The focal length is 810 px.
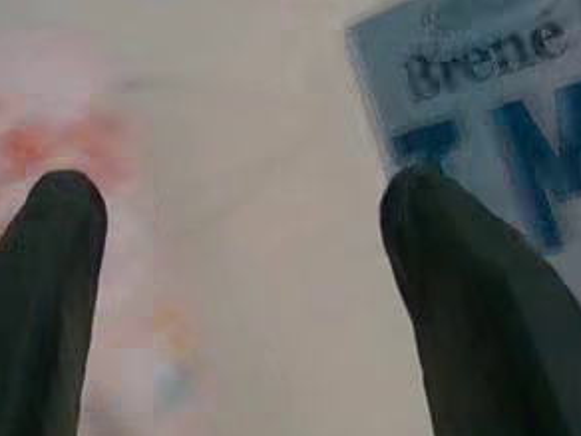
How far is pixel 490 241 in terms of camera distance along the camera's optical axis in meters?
0.088

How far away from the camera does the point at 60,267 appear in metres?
0.079

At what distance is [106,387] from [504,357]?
0.355m

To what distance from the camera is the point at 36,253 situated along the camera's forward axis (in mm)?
80

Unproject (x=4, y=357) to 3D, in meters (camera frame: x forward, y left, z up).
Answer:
(0.067, 0.024, -0.012)

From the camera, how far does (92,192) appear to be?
9.7 cm

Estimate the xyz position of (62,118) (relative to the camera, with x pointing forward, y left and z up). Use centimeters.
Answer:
(54.7, 15.8, 6.8)

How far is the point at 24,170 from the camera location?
1.622ft

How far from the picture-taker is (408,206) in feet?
0.325

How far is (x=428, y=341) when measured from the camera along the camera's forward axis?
0.094m

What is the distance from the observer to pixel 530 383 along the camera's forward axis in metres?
0.074

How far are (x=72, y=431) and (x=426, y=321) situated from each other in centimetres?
4.0

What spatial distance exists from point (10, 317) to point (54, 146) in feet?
1.548

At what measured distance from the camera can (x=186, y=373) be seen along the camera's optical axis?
470 mm

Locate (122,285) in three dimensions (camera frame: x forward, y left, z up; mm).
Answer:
(468, 97, -39)
